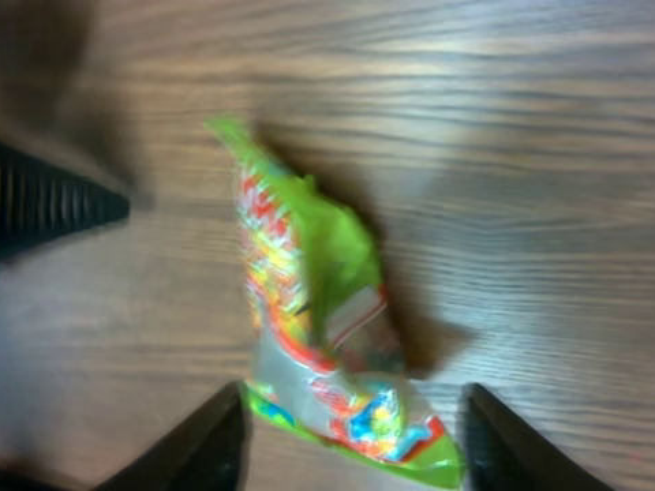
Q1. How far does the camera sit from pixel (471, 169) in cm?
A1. 19 centimeters

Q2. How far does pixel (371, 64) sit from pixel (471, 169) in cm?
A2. 6 centimeters

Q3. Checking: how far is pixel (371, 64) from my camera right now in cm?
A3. 19 centimeters

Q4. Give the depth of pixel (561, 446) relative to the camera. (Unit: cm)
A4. 23 centimeters

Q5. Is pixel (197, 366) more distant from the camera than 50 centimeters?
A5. No

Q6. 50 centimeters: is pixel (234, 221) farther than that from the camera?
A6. No

